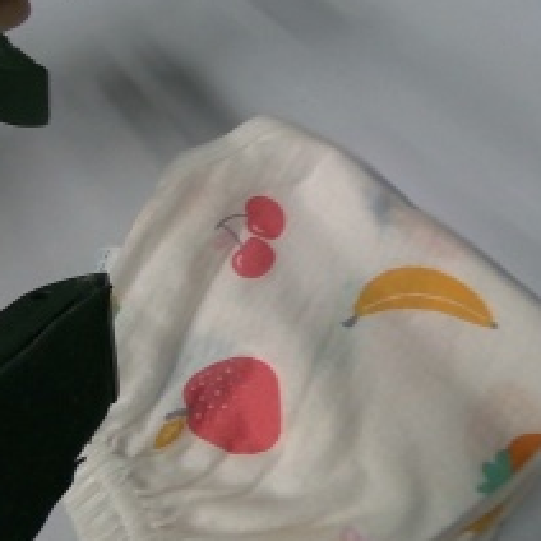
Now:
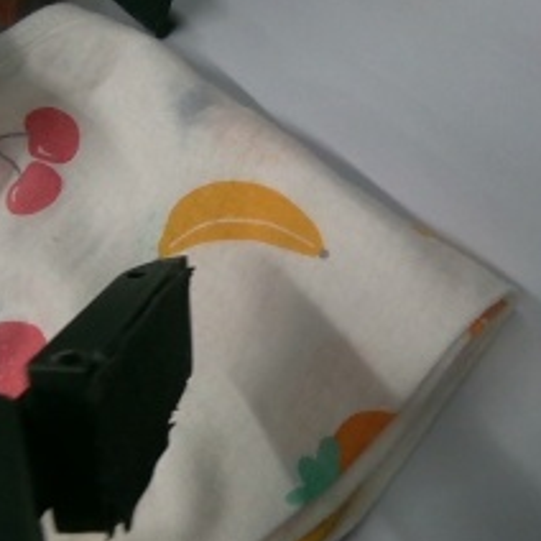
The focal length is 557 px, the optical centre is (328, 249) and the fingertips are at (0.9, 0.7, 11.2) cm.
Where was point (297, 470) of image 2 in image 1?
[481, 470]
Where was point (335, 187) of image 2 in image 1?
[499, 279]
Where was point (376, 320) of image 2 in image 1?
[536, 372]
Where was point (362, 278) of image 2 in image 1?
[524, 344]
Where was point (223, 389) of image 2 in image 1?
[415, 413]
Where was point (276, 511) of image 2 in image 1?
[469, 497]
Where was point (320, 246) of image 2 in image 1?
[490, 319]
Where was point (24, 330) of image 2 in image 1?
[252, 364]
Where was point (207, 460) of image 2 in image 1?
[411, 462]
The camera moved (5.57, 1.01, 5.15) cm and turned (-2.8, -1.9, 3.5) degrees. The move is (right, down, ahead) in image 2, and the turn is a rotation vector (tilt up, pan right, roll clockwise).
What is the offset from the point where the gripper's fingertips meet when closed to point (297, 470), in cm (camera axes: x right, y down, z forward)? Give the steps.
Same point in image 1: (481, 470)
Lens distortion: small
With the camera's turn undone = (481, 470) rotated by (2.8, 1.9, -3.5) degrees = (511, 431)
Shift in x = 511 - 297 = 214 px
Pixels from centre = 511 - 328 = 183 px
Depth = (focal length * move right - pixels from centre * move ahead) / shift = (557 * 5.57 - 183 * 5.15) / 214 = (3102.49 - 942.45) / 214 = 2160.04 / 214 = 10.1 cm
Right of the camera = (x - centre x) * depth / focal length = (297 - 328) * 10.1 / 557 = -0.6 cm
Down from the camera = (y - centre y) * depth / focal length = (470 - 249) * 10.1 / 557 = 4.0 cm
From the fingertips = (right, down, depth) - fingertips = (-0.6, 4.0, 10.1) - (0.9, 0.7, 11.2) = (-1.5, 3.3, -1.1) cm
If I closed now, would that point be between the fingertips? no
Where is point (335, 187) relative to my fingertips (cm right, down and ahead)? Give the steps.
Same point in image 1: (499, 279)
Lens distortion: small
With the camera's turn undone = (499, 279) rotated by (2.8, 1.9, -3.5) degrees = (520, 241)
Shift in x = 520 - 335 = 185 px
Pixels from centre = 520 - 328 = 192 px
Depth = (focal length * move right - pixels from centre * move ahead) / shift = (557 * 5.57 - 192 * 5.15) / 185 = (3102.49 - 988.8) / 185 = 2113.69 / 185 = 11.4 cm
Right of the camera = (x - centre x) * depth / focal length = (335 - 328) * 11.4 / 557 = 0.1 cm
Down from the camera = (y - centre y) * depth / focal length = (187 - 249) * 11.4 / 557 = -1.3 cm
From the fingertips = (right, down, depth) - fingertips = (0.1, -1.3, 11.4) - (0.9, 0.7, 11.2) = (-0.8, -2.0, 0.2) cm
If I closed now, would that point be between the fingertips? maybe
